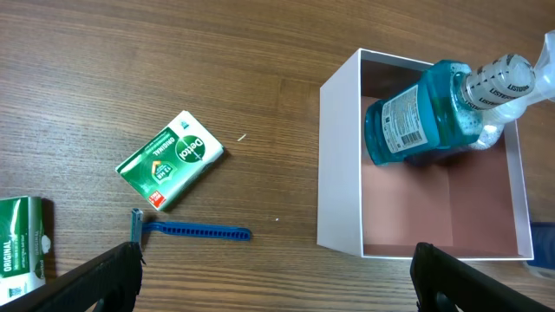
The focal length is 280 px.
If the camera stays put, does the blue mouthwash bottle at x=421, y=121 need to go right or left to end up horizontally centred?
Left

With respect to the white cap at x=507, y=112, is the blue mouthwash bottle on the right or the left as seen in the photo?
Left

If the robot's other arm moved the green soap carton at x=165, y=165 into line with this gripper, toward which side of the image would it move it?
Right

